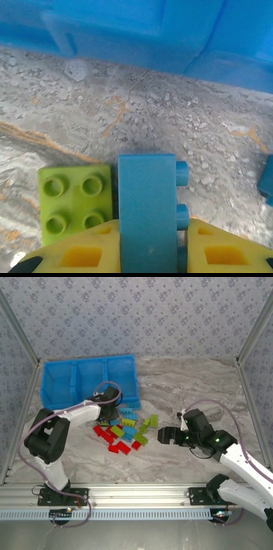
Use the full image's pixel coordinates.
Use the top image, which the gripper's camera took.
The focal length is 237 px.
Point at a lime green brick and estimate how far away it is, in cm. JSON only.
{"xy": [75, 202], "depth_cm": 10.3}
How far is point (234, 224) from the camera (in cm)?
11.9
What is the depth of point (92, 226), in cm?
10.2
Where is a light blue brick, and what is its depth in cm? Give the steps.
Location: (147, 193)
Edge pixels: (119, 221), (188, 220)
Span in the image = sqrt((188 - 119)^2 + (221 - 220)^2) = 69 px
Actual span ≈ 2.6 cm
Depth = focal length * actual span / span in the image = 237 * 2.6 / 69 = 8.9 cm
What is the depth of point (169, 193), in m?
0.09
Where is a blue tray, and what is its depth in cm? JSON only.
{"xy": [135, 36], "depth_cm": 6.3}
